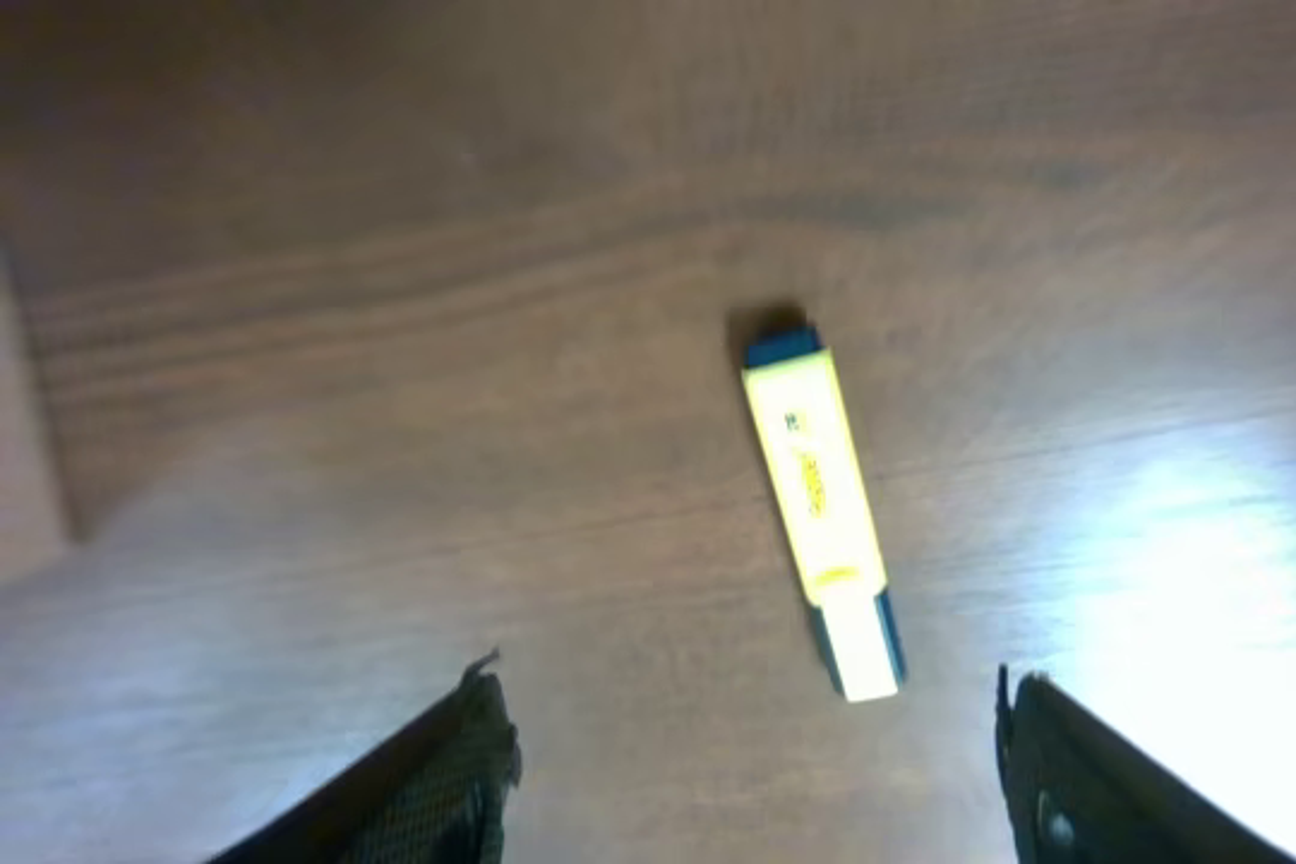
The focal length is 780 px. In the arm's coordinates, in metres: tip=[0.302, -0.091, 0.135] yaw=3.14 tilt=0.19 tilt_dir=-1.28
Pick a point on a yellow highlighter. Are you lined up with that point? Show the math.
Yellow highlighter: pixel (793, 375)
Where the gripper would land: (788, 437)
Gap right in the image ≈ 0.001 m
Gap up in the image ≈ 0.018 m
Image right, in the arm's axes = (cos(yaw), sin(yaw)) = (cos(3.14), sin(3.14)) = (-1.000, 0.002)
Image up, in the arm's axes = (-sin(yaw), cos(yaw)) = (-0.002, -1.000)
Move = gap right * image right + gap up * image up = 0.001 * (-1.000, 0.002) + 0.018 * (-0.002, -1.000) = (-0.001, -0.018) m
Target = tip + move = (0.302, -0.091) + (-0.001, -0.018) = (0.301, -0.109) m
Length of the move = sqrt((-0.001)^2 + (-0.018)^2) = 0.018 m
Lined up (within 0.02 m)? 0.018 < 0.02, so yes
